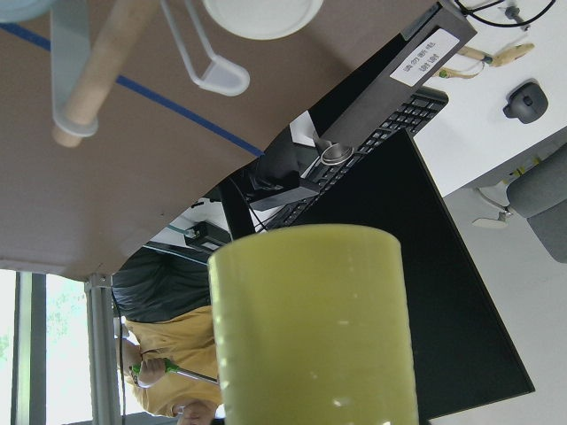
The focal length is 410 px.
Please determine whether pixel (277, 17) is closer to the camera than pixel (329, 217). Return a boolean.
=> true
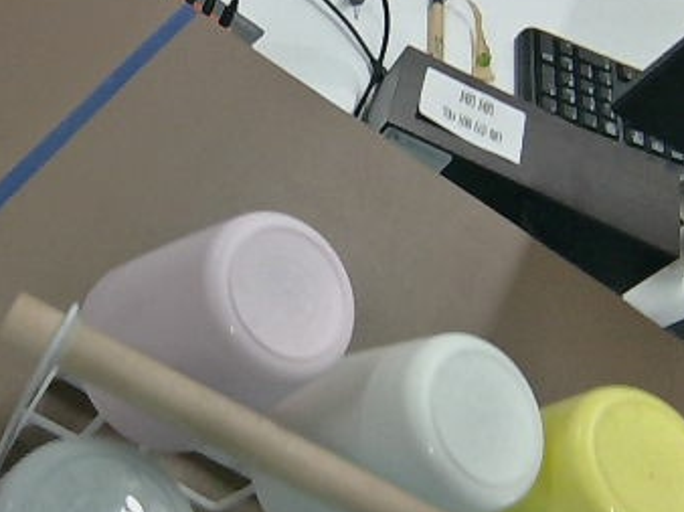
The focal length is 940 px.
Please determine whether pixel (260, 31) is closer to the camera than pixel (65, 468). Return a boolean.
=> false
